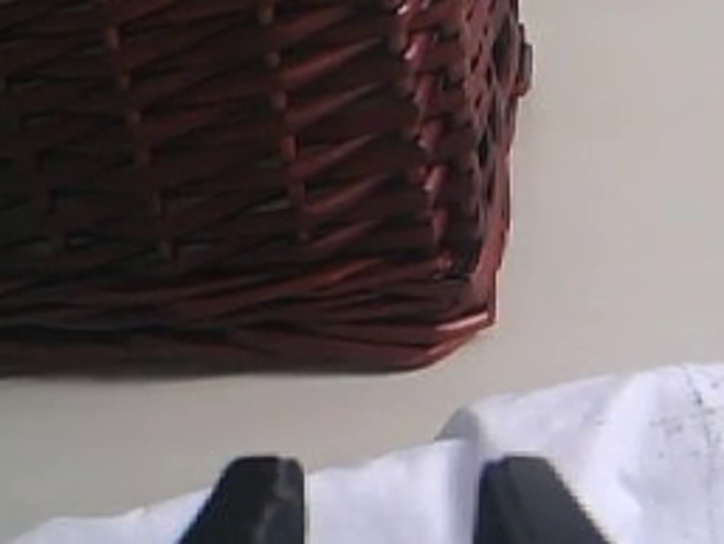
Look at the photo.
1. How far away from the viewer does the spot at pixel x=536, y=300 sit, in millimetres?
Around 444 millimetres.
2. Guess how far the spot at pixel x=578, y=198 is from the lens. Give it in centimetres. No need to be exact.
Close to 49 centimetres.
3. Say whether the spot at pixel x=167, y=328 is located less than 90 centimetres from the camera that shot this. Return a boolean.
True
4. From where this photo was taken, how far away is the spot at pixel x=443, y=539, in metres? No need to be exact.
The spot at pixel x=443, y=539 sits about 0.37 metres away.
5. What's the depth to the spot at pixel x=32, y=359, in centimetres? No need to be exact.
The spot at pixel x=32, y=359 sits about 46 centimetres away.
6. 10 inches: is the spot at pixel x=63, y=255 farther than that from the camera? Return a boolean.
True
